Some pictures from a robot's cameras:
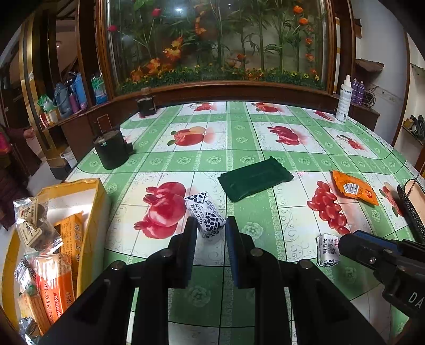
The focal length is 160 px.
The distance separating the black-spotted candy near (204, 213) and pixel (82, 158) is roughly 32.5 centimeters.
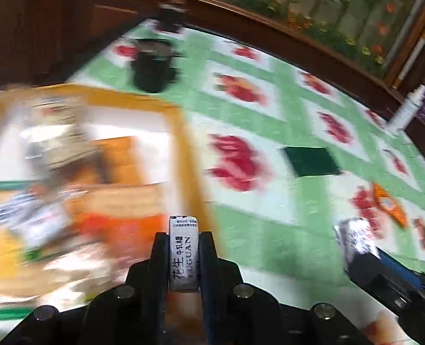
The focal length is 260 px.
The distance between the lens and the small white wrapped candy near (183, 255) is 11.2 centimeters.
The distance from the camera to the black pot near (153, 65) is 31.3 centimeters.
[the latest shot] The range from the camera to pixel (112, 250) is 14.7 centimeters.
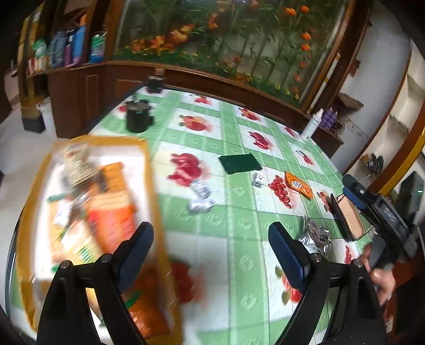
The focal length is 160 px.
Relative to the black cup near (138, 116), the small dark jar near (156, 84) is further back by 18.6 centimeters.
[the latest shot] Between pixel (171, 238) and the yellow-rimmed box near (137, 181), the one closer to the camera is pixel (171, 238).
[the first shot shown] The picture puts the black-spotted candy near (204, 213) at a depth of 12.4 centimeters.
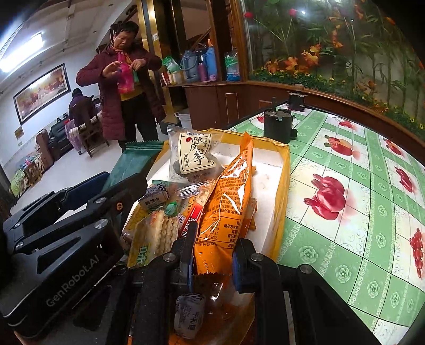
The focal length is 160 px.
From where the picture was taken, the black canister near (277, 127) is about 27.3 centimeters away.
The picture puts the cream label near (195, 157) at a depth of 18.0 centimeters.
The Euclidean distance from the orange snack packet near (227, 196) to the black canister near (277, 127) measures 23.7 centimeters.
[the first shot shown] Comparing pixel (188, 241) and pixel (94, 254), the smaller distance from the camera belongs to pixel (188, 241).
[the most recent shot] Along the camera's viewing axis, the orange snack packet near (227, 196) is 10.0 centimeters out.
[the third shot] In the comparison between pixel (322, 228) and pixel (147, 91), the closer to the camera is pixel (322, 228).
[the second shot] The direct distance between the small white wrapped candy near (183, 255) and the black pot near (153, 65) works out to 27.3 centimeters.
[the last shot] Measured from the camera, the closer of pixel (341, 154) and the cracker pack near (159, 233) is the cracker pack near (159, 233).
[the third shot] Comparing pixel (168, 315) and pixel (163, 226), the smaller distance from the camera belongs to pixel (168, 315).
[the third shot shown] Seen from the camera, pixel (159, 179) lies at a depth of 26.9 centimeters.
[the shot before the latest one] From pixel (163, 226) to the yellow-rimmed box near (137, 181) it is 8.6 centimeters.
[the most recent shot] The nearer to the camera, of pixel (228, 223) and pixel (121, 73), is pixel (228, 223).
